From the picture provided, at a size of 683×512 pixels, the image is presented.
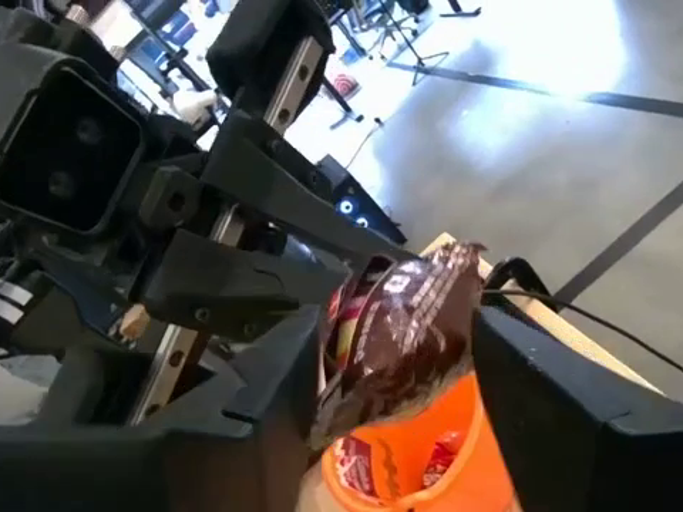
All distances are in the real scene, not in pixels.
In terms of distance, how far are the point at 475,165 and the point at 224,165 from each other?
2.48m

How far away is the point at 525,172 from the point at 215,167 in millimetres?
2203

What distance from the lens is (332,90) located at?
429.7 centimetres

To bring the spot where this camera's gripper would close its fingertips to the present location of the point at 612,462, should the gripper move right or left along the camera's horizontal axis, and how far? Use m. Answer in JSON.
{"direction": "right", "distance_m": 0.018}

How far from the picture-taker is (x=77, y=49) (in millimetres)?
146

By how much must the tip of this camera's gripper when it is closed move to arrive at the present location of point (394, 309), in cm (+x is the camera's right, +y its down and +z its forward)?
(-0.3, -0.5, -0.1)

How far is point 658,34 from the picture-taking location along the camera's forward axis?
214.1 cm

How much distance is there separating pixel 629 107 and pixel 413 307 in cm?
231.1

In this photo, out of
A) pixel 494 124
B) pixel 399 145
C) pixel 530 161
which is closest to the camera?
pixel 530 161

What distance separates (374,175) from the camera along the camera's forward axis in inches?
128.22

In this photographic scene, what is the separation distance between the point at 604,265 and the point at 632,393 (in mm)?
1671

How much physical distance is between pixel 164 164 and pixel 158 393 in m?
0.08

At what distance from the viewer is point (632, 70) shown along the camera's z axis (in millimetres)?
2094

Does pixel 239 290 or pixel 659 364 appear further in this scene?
pixel 659 364

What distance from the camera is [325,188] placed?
0.19 m

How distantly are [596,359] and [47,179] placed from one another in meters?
0.47

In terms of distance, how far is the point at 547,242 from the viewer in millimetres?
1749

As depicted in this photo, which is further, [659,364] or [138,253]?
[659,364]

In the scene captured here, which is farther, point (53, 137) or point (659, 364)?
point (659, 364)

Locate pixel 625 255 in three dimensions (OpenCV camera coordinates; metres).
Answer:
(0.939, -0.002, 1.476)

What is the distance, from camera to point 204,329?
0.16 metres

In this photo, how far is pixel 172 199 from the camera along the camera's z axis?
164 mm

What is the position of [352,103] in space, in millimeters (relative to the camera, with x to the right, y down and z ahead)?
(107, -1485, 4476)

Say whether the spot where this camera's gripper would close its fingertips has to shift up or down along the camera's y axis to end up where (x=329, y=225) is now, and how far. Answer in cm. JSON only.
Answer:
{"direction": "up", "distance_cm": 2.7}

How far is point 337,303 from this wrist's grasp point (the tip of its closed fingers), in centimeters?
1.9

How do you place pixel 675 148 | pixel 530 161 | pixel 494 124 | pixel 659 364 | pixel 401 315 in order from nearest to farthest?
pixel 401 315, pixel 659 364, pixel 675 148, pixel 530 161, pixel 494 124

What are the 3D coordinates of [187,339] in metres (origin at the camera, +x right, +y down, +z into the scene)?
(-0.056, 0.030, 0.171)
